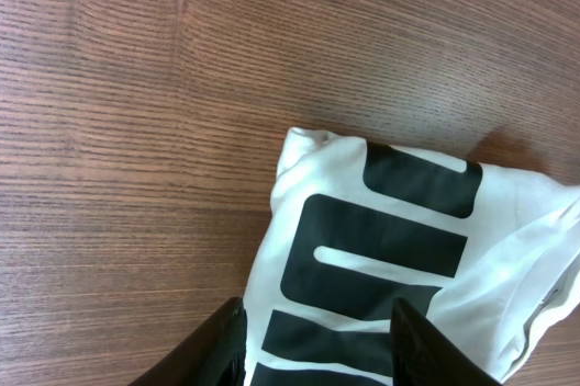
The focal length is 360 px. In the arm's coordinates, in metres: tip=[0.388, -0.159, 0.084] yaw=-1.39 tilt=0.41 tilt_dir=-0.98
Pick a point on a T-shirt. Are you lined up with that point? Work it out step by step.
T-shirt: pixel (466, 237)
Spot straight below the gripper: (248, 203)
Error right in the image ≈ 0.097 m
Error up in the image ≈ -0.014 m
Image right, in the arm's axes = (cos(yaw), sin(yaw)) = (cos(-1.39), sin(-1.39)) = (0.180, -0.984)
Image up, in the arm's axes = (-sin(yaw), cos(yaw)) = (0.984, 0.180)
Move = error right × image right + error up × image up = 0.097 × (0.180, -0.984) + (-0.014) × (0.984, 0.180) = (0.004, -0.098) m
New position = tip + move = (0.388, -0.159) + (0.004, -0.098) = (0.392, -0.257) m
Length of the move = √(0.004² + (-0.098)²) = 0.098 m
Lined up (within 0.02 m)? 0.098 ≥ 0.02, so no
